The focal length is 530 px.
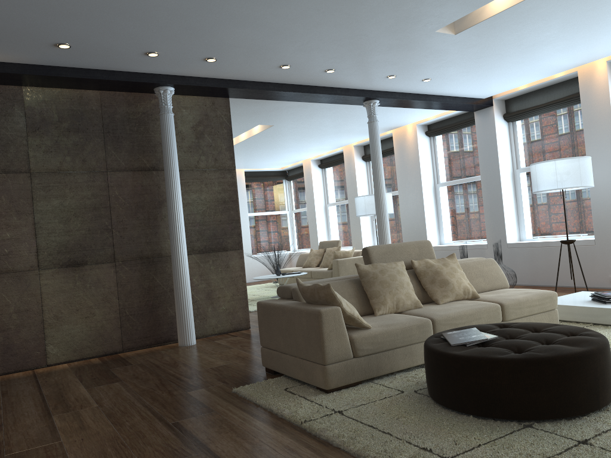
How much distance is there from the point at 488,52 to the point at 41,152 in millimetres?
5056

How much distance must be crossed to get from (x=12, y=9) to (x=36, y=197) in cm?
206

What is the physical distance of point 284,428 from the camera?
3.04m

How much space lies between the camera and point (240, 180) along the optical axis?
14047 millimetres

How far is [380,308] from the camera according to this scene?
169 inches

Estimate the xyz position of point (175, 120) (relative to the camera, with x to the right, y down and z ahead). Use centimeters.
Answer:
(-154, -129, 626)

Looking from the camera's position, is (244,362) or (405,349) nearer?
(405,349)

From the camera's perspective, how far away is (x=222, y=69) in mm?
5806

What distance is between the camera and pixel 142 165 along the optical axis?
6.04 m

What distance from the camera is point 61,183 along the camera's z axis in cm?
559

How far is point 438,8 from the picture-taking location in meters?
4.71

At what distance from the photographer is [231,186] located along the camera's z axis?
6.58 m

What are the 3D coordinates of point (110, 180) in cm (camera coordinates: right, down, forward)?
(-216, -54, 585)

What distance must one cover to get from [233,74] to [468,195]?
5246 mm

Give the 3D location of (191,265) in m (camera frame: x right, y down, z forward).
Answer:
(-1.35, 0.43, 6.26)

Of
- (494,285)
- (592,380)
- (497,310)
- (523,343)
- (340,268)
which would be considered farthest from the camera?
(340,268)

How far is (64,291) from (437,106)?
5852mm

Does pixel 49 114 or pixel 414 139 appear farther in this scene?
pixel 414 139

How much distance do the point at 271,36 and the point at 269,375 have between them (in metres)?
3.08

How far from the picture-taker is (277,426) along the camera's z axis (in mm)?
3075

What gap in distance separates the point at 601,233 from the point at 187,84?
18.7 feet

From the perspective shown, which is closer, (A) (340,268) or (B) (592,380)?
(B) (592,380)

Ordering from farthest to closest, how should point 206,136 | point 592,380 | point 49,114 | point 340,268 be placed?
point 340,268
point 206,136
point 49,114
point 592,380
